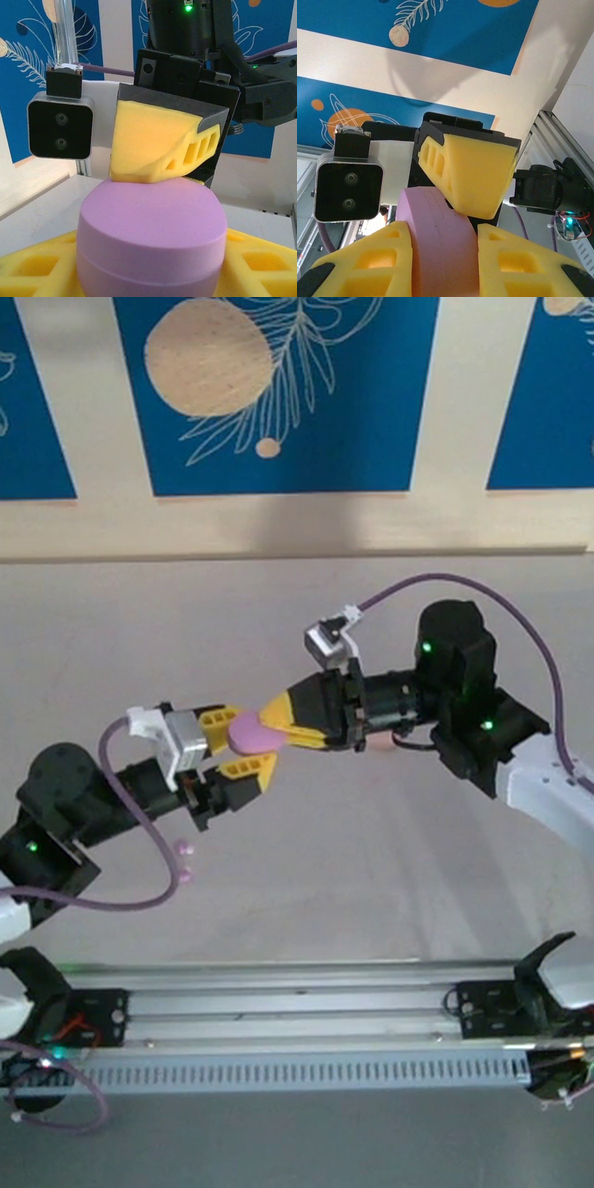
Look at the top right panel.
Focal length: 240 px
how far r the fingers from the case at (438, 235)
Answer: 0.6 in
